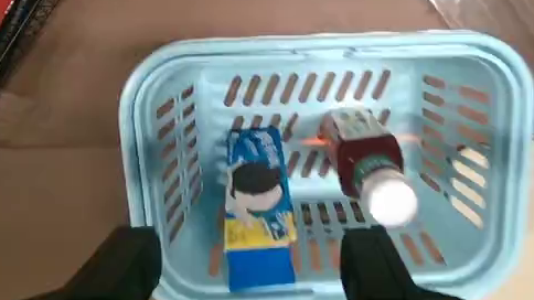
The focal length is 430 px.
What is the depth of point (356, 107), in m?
0.509
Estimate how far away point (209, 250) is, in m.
0.420
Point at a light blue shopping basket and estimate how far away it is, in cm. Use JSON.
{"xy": [184, 265], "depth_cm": 38.2}
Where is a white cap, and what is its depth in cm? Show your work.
Position in the image: (387, 197)
Edges: (371, 176), (404, 225)
Size in pixels = sqrt((404 - 371)**2 + (225 - 176)**2) = 59 px
Physical size ~ 4.3 cm
Distance = focal length * physical size / size in pixels = 430 * 4.3 / 59 = 31.3 cm
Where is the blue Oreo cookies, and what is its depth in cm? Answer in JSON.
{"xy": [257, 191], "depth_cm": 39.6}
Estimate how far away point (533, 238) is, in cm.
55.4
